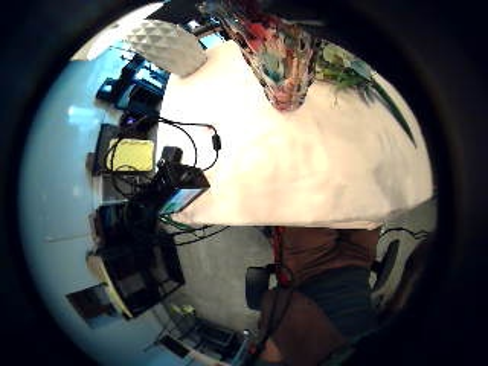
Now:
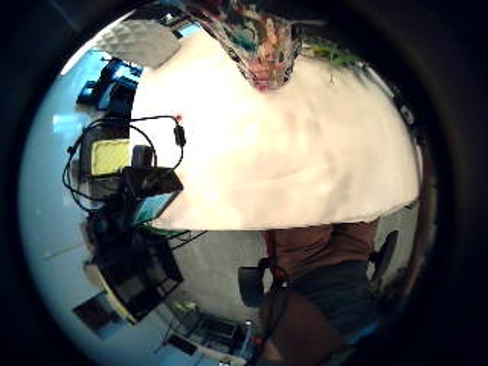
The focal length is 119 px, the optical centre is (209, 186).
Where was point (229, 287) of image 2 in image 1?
[230, 294]
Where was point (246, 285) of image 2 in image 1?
[252, 286]
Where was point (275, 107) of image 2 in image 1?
[290, 126]
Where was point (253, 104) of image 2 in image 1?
[273, 122]
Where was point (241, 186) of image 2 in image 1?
[260, 188]
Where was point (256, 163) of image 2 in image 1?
[273, 170]
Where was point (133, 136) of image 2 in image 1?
[163, 137]
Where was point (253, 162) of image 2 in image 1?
[271, 169]
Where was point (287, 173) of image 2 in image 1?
[297, 178]
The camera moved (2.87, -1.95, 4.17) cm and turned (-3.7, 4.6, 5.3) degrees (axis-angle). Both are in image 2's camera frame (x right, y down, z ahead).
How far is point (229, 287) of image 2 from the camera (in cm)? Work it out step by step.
Same point in image 1: (230, 294)
Lens distortion: too large to triangulate
Depth by eye ≈ 96.5 cm
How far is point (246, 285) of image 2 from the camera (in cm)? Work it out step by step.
Same point in image 1: (252, 286)
Lens distortion: too large to triangulate
Depth by eye ≈ 27.7 cm
